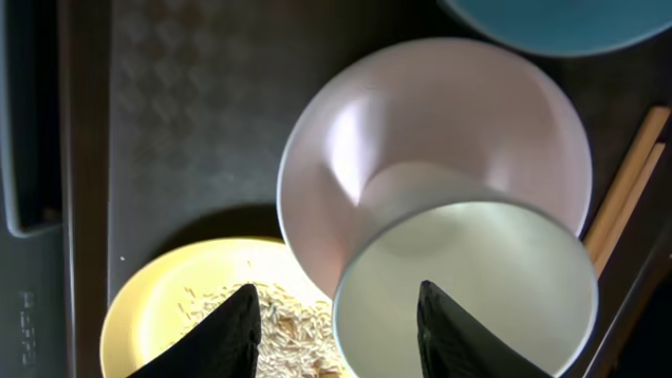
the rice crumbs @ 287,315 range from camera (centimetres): 20
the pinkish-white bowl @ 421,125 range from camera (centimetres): 15
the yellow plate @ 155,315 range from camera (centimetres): 21
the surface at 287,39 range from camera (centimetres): 17
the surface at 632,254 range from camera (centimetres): 19
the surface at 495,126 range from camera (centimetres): 16
